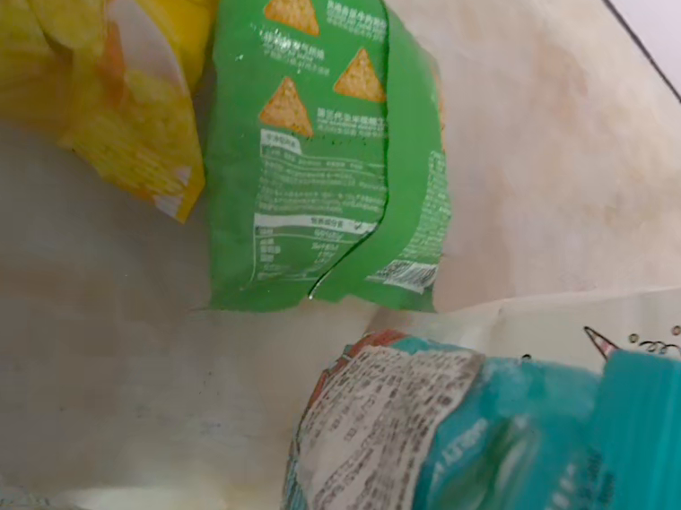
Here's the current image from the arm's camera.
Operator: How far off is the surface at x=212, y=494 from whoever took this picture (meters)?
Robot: I'd estimate 0.228 m.
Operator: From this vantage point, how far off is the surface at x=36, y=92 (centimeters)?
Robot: It's about 19.7 cm away.
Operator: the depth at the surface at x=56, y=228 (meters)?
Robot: Roughly 0.216 m.
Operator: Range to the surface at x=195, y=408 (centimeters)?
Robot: The depth is 23.0 cm.
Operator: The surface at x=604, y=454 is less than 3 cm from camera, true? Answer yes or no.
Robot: no
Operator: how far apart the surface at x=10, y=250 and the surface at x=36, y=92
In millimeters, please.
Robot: Around 44 mm.
